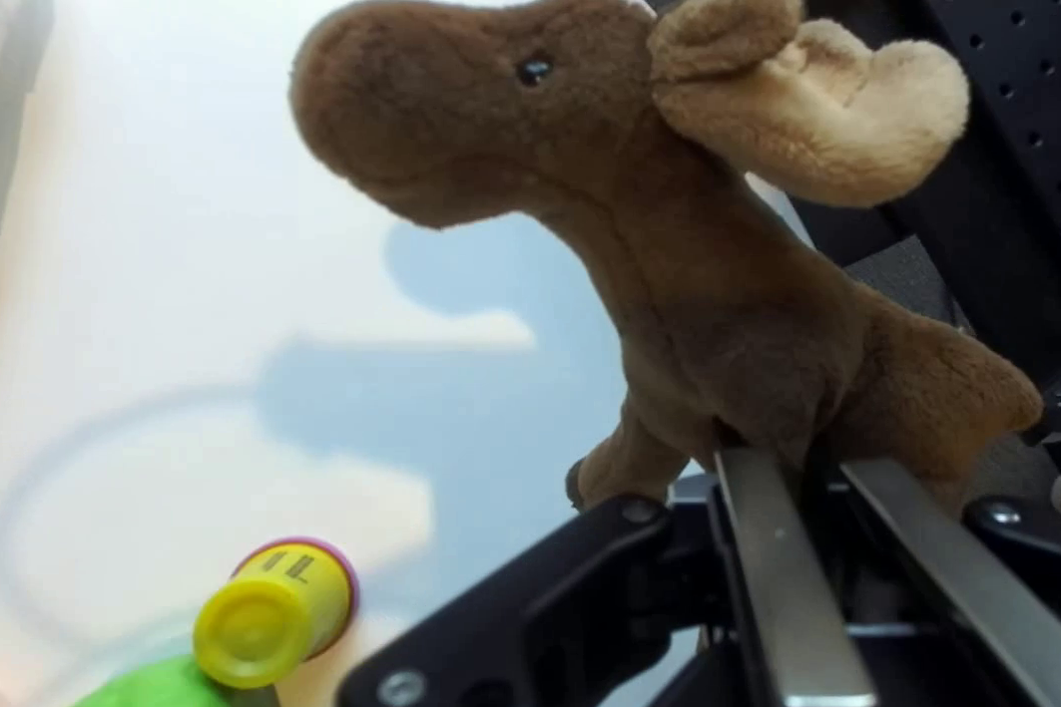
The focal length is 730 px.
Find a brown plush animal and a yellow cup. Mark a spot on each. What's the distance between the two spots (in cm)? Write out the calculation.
Brown plush animal: at (582, 113), depth: about 11.3 cm
Yellow cup: at (276, 616), depth: about 25.3 cm
Gap across the image: about 17.1 cm
Depth gap = 25.3 - 11.3 = 14.0 cm
Distance = sqrt(gap across the image^2 + depth gap^2) = sqrt(17.1^2 + 14.0^2) = 22.1 cm
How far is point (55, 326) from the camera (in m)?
0.299
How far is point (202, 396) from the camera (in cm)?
30.6
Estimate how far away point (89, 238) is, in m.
0.305
